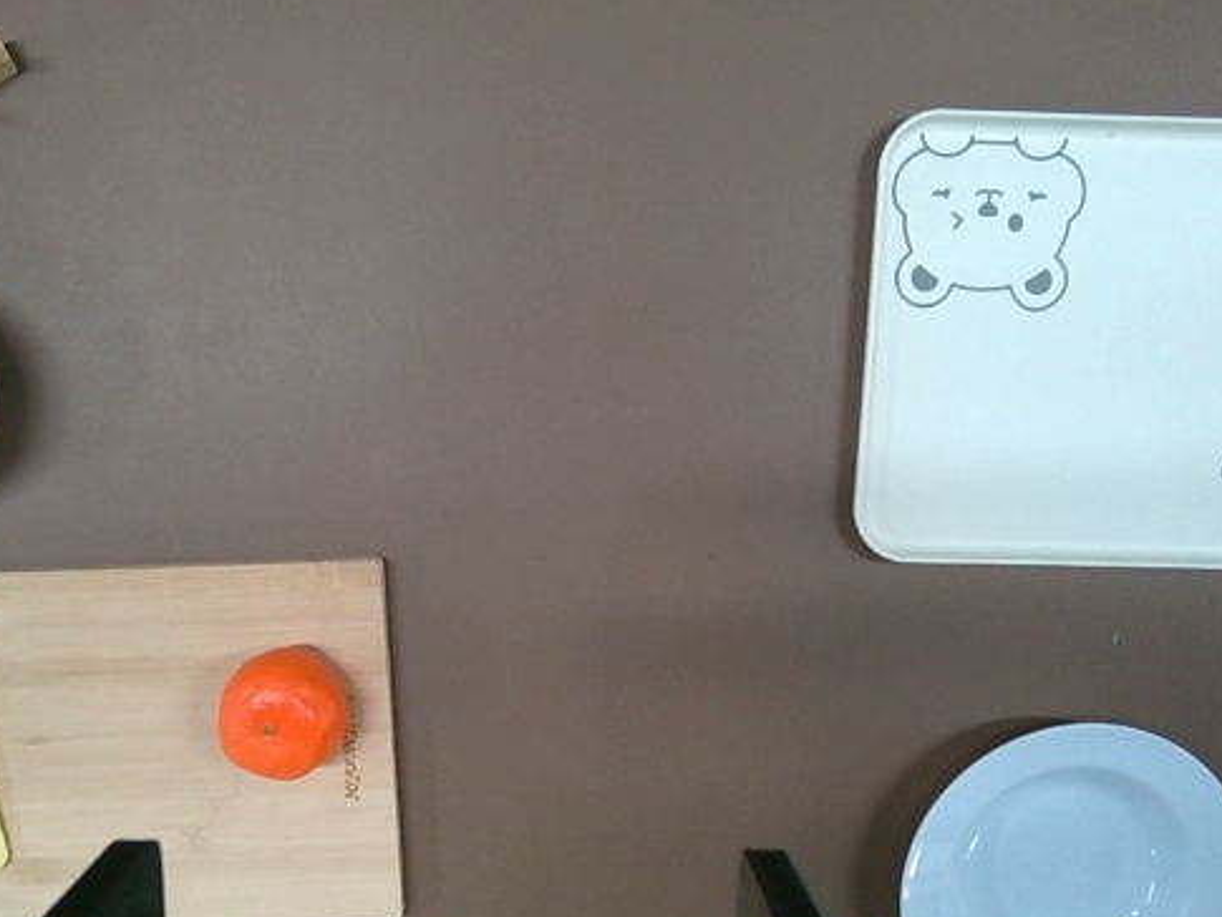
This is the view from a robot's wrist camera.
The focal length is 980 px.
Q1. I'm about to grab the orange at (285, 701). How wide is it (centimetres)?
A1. Approximately 7.2cm.

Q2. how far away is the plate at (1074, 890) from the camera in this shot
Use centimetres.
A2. Approximately 63.3cm.

